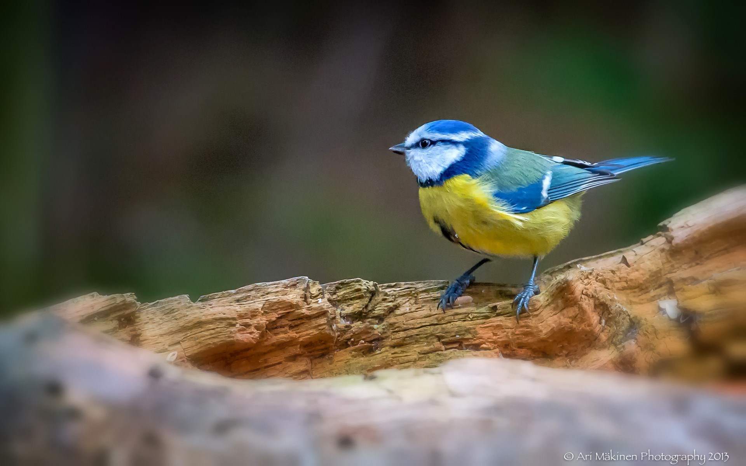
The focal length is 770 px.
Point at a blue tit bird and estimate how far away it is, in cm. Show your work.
Location: (499, 196)
Edge pixels: (389, 149), (664, 160)
Size in the image = √((664 - 389)² + (160 - 149)²) = 275 px
True size ≈ 10.7 cm
Depth = focal length · true size / size in the image = 770 · 10.7 / 275 = 30.0 cm
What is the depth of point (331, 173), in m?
0.381
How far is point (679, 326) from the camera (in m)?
0.245
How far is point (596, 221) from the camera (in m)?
0.361
